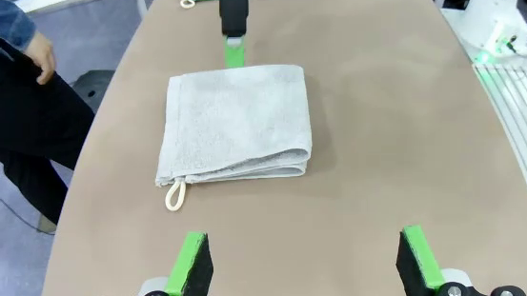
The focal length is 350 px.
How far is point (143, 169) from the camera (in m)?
0.40
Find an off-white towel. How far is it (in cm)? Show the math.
Position in the image: (236, 125)
Edges: (162, 144), (310, 126)
Apparent span = sqrt((310 - 162)^2 + (144 - 126)^2) = 149 px
Real span: about 19.0 cm
Depth = focal length * real span / apparent span = 350 * 19.0 / 149 = 44.6 cm
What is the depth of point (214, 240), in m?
0.34
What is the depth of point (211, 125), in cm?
43.7
